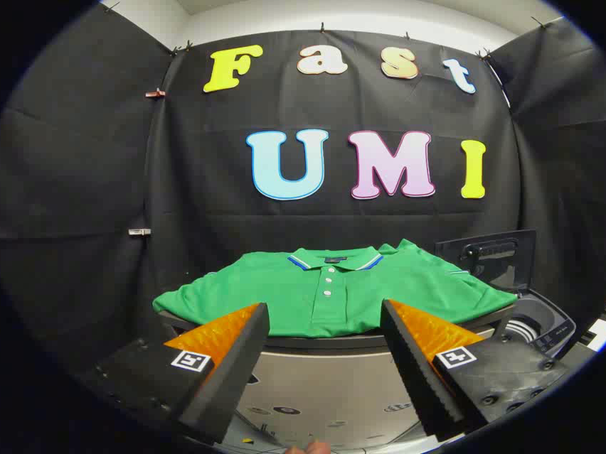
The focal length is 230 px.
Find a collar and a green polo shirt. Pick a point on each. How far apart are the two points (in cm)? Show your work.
Collar: pixel (365, 257), depth ≈ 37.9 cm
Green polo shirt: pixel (323, 288), depth ≈ 27.3 cm
Difference in the image plane ≈ 7.1 cm
Depth difference = 37.9 - 27.3 = 10.6 cm
Straight-line distance = √(difference in the image plane² + depth difference²) = √(7.1² + 10.6²) = 12.8 cm
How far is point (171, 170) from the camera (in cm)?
87.3
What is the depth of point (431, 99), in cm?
89.2
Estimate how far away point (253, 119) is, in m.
0.88
